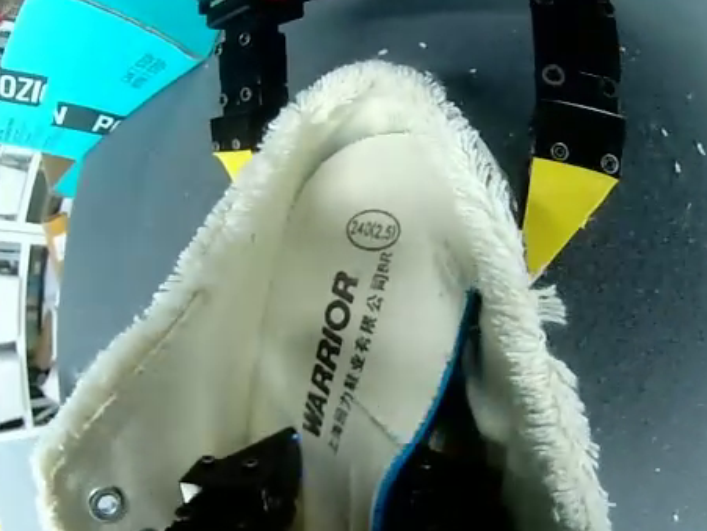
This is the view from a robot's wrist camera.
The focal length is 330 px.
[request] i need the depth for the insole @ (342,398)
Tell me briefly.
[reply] Depth: 83 mm.
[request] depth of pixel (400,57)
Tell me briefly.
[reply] 125 mm, roughly.
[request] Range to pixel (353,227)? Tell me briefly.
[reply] Approximately 94 mm.
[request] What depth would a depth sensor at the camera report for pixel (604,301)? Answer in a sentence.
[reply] That's 82 mm.
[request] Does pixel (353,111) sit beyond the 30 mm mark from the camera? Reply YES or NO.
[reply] YES.
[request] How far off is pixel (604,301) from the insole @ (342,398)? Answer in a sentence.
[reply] It comes to 87 mm.
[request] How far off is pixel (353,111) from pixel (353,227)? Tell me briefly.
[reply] About 33 mm, straight-line.
